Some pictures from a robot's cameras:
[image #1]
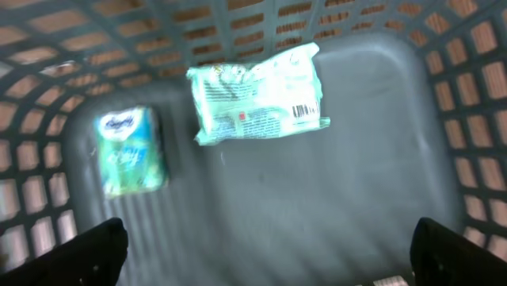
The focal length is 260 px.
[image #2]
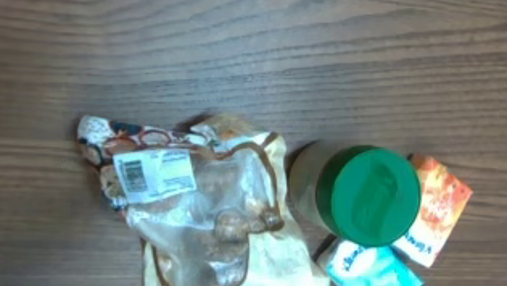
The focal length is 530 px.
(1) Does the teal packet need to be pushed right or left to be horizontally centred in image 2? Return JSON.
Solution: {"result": "left"}
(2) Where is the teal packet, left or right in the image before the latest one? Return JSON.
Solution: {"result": "left"}
